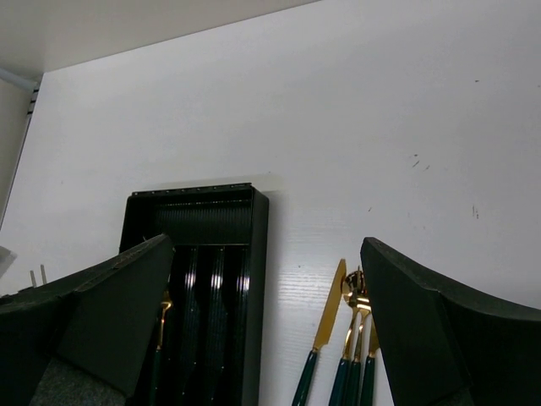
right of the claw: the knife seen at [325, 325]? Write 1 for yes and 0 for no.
1
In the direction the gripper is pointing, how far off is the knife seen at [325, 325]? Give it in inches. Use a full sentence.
The gripper's remaining advance to be level with the knife seen at [325, 325] is 2.4 in.
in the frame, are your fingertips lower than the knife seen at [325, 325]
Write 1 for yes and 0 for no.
0.
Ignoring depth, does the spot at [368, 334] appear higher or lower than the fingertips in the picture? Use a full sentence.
In the picture, the spot at [368, 334] appears lower than the fingertips.
